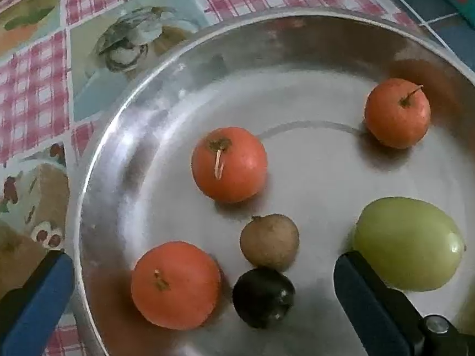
Prompt: From the camera's view, the green fruit @ (406, 238) is not on which side of the brown fruit @ (269, 240): right or left?
Response: left

Prompt: Viewing this image upside down (turned, not mirrored), which side of the green fruit @ (406, 238) is the brown fruit @ (269, 240) on, right or left?
Response: right

